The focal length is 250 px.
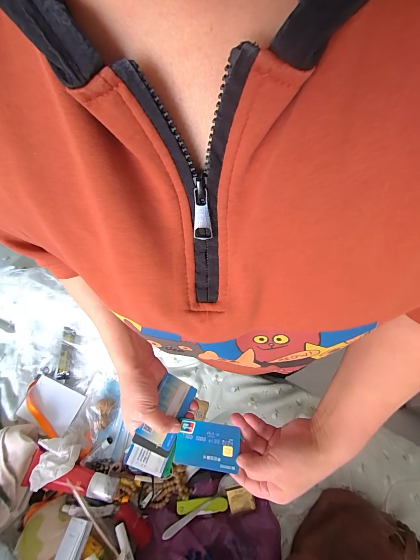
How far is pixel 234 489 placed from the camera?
51.6 centimetres

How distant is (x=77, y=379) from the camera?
59.1 cm

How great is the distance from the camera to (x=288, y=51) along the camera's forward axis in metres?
0.09

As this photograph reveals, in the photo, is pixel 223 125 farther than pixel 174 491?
No

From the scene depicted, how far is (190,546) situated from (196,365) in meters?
0.32

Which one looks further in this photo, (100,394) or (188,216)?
(100,394)

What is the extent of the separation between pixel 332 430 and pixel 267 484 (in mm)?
103

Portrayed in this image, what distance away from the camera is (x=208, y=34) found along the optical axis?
0.353ft

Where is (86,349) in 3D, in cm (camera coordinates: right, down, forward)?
(-29.4, 16.4, 60.4)

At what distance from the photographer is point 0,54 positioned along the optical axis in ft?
0.41

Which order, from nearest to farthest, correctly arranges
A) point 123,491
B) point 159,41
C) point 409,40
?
point 409,40 < point 159,41 < point 123,491

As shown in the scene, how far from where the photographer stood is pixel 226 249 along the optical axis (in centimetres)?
15.8

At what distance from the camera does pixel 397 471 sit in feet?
1.78

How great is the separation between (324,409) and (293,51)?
0.34 m

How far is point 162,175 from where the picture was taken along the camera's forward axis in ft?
0.46

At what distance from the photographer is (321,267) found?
0.14 meters

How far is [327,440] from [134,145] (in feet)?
1.11

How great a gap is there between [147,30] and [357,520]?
727 mm

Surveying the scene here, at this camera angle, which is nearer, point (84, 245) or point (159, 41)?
point (159, 41)

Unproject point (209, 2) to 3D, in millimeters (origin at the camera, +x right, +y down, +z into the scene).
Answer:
(0, -111, 101)

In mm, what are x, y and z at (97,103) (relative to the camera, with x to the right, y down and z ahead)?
(-52, -81, 116)

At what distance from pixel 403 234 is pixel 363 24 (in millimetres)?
86

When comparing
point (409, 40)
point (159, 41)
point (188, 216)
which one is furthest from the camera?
point (188, 216)
